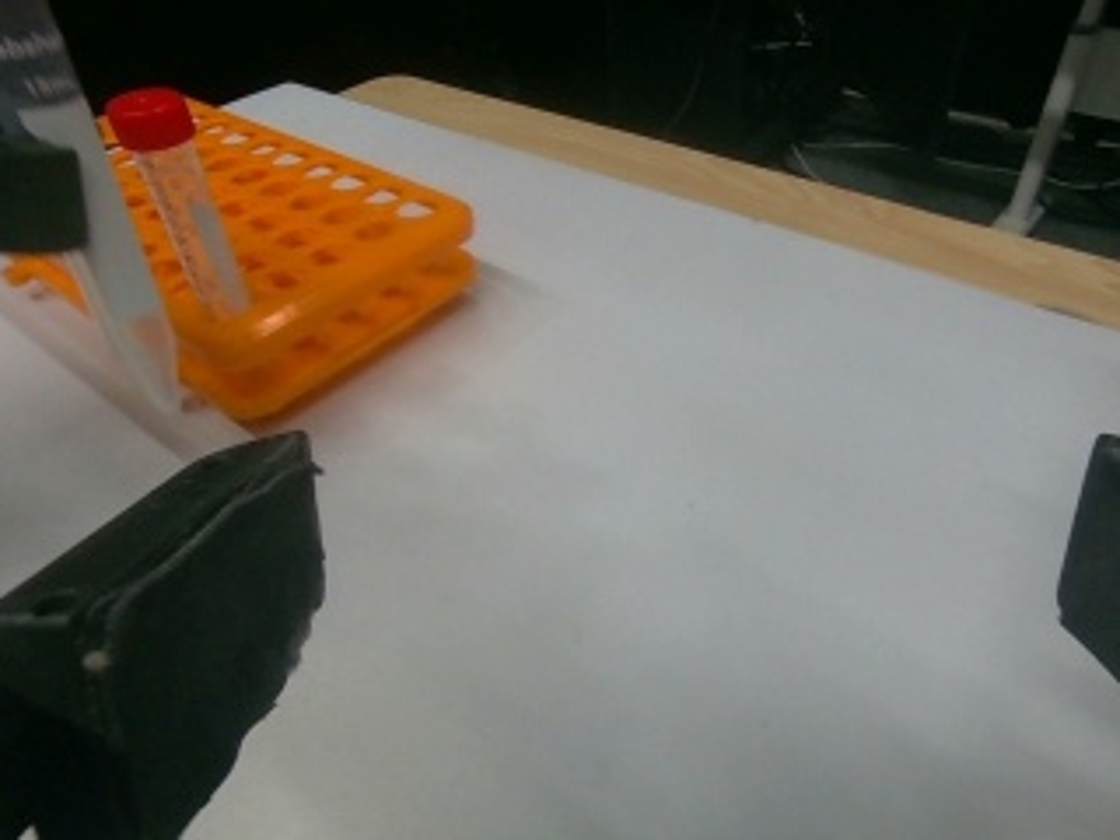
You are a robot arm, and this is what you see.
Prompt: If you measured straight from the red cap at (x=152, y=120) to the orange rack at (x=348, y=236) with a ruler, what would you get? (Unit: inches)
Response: 3.7

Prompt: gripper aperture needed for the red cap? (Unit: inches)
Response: 0.8

